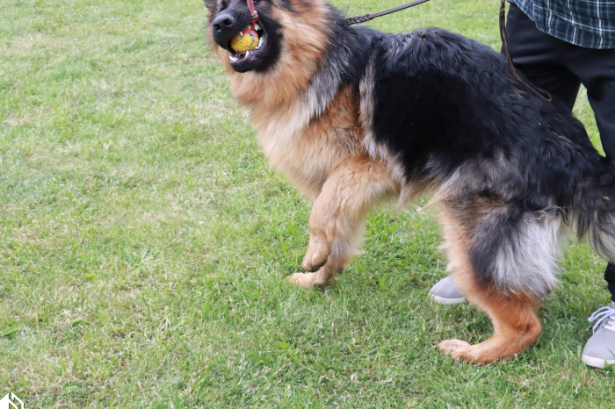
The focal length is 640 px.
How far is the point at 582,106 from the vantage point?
5317 mm

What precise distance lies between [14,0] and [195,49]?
10.2ft

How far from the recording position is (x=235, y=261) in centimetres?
366

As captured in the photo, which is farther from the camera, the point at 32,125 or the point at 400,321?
the point at 32,125

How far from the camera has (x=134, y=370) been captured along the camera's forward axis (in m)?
2.91

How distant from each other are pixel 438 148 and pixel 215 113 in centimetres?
281

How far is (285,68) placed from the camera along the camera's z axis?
310cm

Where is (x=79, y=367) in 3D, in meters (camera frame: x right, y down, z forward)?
(-1.01, 0.72, 2.92)

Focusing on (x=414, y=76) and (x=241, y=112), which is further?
(x=241, y=112)

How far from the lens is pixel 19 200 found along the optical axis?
4.19 m

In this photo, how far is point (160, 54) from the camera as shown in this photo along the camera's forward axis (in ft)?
21.1

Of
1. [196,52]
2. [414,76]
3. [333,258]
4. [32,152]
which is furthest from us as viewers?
[196,52]

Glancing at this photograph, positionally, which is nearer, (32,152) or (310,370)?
(310,370)

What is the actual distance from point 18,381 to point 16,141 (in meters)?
2.52

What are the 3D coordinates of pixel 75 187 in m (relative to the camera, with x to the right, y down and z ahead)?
(-1.56, -0.12, 4.33)

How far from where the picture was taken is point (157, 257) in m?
3.69

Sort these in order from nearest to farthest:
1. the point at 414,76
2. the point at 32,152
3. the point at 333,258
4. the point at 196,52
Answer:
the point at 414,76, the point at 333,258, the point at 32,152, the point at 196,52

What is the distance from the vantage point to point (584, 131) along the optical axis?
2839 mm

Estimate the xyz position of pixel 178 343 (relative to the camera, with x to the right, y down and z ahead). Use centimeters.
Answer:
(-61, 65, 307)

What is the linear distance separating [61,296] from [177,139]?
184 cm

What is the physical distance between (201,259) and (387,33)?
1.62 m

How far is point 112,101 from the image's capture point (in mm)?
5453

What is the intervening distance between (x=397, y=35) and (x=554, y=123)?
2.90 ft
